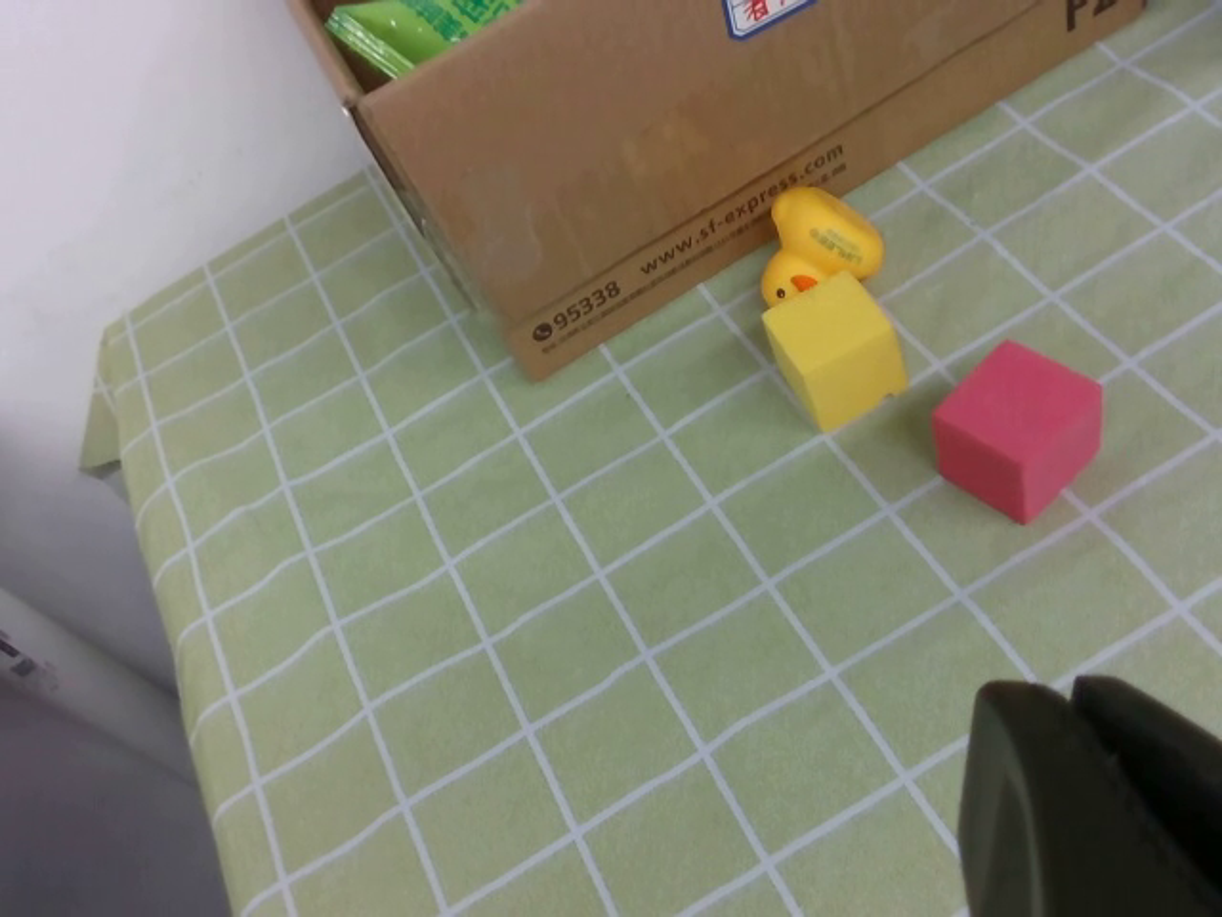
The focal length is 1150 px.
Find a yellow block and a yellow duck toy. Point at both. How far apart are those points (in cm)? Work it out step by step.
Yellow block: pixel (833, 342), depth ≈ 41.4 cm
Yellow duck toy: pixel (829, 239), depth ≈ 44.1 cm
Gap in the image plane ≈ 4.2 cm
Depth gap = 44.1 - 41.4 = 2.7 cm
Straight-line distance = √(gap in the image plane² + depth gap²) = √(4.2² + 2.7²) = 5.0 cm
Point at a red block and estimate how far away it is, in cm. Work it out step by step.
Pixel: (1020, 425)
Opposite edges: (964, 487), (1073, 370)
Size in pixels = √((1073 - 964)² + (487 - 370)²) = 160 px
True size ≈ 5.3 cm
Distance = focal length × true size / size in pixels = 1150 × 5.3 / 160 = 38.1 cm
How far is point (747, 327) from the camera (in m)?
0.48
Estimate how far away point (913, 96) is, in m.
0.47
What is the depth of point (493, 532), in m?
0.46
